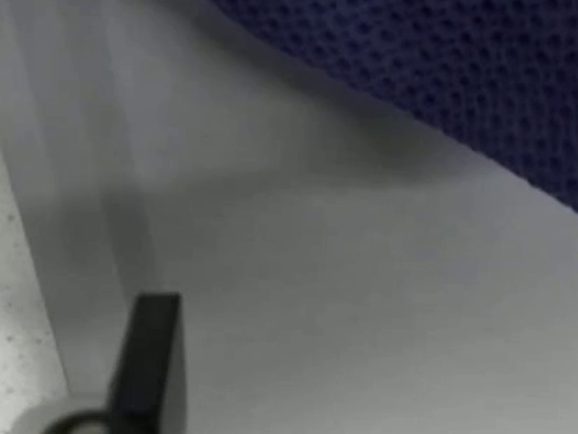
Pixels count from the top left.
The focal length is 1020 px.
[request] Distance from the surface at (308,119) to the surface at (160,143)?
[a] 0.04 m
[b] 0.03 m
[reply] a
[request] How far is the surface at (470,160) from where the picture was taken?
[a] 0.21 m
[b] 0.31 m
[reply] b
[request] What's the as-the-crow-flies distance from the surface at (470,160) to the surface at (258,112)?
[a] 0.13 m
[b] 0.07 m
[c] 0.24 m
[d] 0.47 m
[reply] b
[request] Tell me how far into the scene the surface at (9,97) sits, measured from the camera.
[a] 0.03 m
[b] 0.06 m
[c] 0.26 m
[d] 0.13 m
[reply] c
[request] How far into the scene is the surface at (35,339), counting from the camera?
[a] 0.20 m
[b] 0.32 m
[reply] b
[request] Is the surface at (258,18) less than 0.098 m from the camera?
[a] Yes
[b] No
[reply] b
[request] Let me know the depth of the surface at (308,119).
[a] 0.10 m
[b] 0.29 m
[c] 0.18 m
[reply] b
